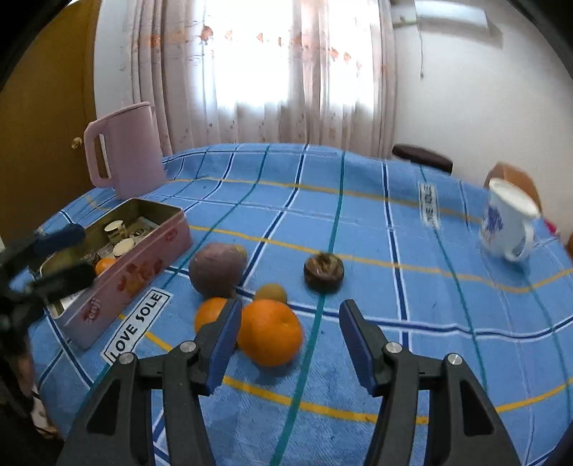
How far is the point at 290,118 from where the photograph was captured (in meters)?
1.28

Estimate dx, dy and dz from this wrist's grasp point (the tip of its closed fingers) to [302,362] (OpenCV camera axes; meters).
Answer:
(0.009, 0.047, 0.014)

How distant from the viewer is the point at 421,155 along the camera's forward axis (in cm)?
157.6

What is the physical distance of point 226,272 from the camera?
171 millimetres

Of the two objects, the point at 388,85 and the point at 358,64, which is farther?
the point at 388,85

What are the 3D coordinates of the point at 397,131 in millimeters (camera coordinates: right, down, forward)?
(1229, -1308, 2022)

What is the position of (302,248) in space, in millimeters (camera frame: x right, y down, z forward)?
(16, 2, 247)

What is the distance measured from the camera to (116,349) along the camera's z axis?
0.14 m

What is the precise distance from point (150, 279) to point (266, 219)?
170mm

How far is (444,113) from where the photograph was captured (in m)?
1.52

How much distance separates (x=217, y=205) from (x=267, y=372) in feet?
0.90

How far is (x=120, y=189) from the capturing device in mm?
389

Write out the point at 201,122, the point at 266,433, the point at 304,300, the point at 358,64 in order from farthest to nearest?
1. the point at 358,64
2. the point at 201,122
3. the point at 304,300
4. the point at 266,433

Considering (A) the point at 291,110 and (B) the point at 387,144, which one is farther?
(B) the point at 387,144

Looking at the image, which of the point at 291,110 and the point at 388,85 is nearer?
the point at 291,110

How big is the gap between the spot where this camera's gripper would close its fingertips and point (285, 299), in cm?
4.5

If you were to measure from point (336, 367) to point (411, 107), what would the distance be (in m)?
2.63

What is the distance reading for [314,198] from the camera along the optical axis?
34.8 cm

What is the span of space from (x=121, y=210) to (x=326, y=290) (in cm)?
32.3

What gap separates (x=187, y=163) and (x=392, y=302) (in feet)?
1.70

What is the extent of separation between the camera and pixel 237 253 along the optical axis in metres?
0.18

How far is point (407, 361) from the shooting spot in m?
0.06

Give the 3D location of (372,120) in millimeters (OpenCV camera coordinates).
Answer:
(793, -1192, 1728)

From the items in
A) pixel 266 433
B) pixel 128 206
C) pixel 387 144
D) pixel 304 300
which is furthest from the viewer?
pixel 387 144

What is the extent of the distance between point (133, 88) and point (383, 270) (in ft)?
3.79

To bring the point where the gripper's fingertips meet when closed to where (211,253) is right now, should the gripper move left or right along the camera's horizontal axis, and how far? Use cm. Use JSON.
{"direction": "left", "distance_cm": 6.3}

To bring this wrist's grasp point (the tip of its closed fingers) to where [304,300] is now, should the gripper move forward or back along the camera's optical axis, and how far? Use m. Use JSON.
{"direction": "forward", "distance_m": 0.061}
